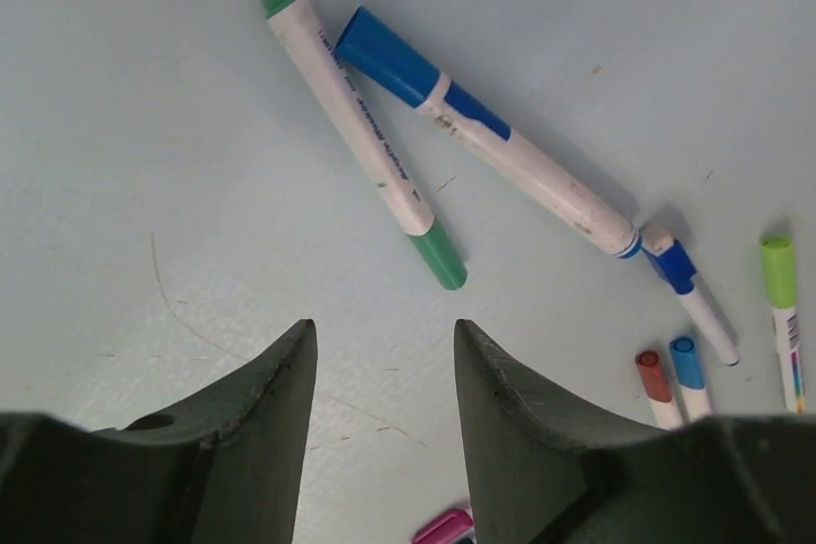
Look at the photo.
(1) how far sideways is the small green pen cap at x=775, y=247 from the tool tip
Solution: Right 18.0 cm
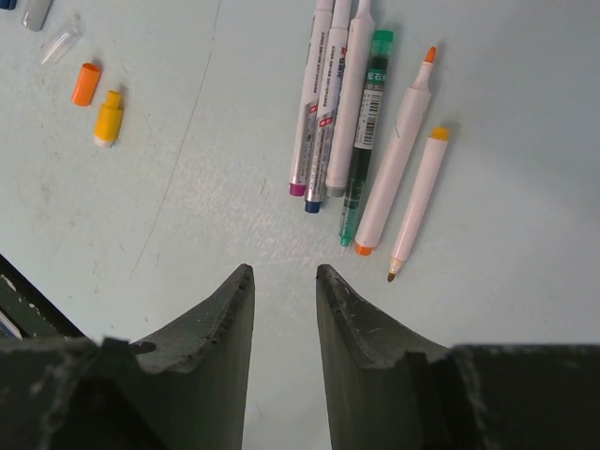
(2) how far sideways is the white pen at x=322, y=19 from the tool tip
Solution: Right 2.0 cm
